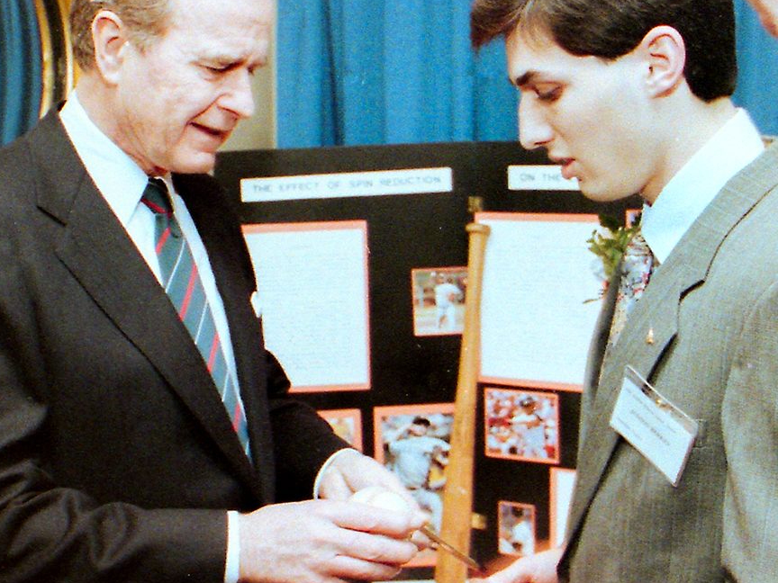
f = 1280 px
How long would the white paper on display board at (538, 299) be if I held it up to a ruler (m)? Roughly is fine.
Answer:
Maybe 0.3 meters.
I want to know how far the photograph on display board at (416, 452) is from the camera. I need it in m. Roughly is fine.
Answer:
About 2.2 meters.
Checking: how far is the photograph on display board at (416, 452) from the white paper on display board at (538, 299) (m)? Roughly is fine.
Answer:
Roughly 0.3 meters.
